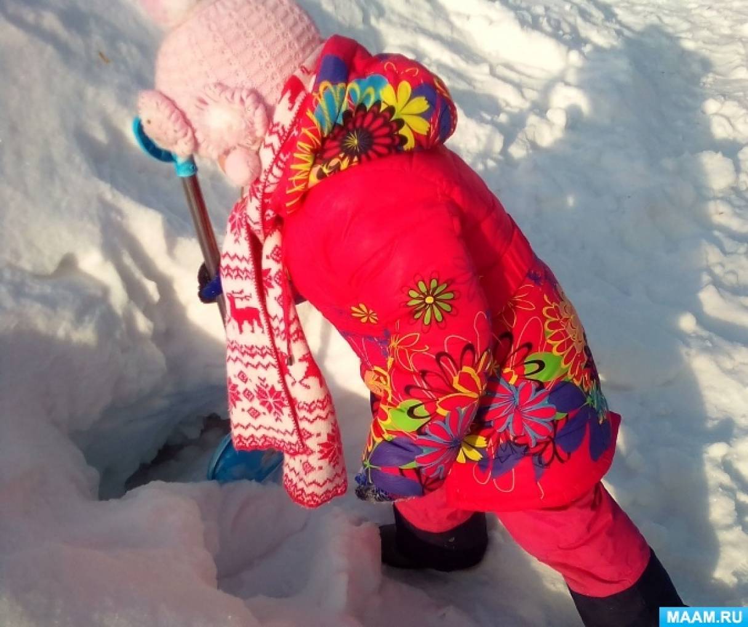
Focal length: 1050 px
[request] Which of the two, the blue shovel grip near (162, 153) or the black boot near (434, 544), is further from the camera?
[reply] The black boot is further.
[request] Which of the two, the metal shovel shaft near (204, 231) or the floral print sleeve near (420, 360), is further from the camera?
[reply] The metal shovel shaft is further.
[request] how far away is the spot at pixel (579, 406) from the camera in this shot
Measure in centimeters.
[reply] Close to 134.8 centimeters.
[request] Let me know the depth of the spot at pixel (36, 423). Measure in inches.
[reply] It's about 58.7 inches away.
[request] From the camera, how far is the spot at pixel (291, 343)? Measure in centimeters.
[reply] I'd estimate 138.8 centimeters.
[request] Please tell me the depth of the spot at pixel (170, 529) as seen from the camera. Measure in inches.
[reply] Approximately 55.1 inches.
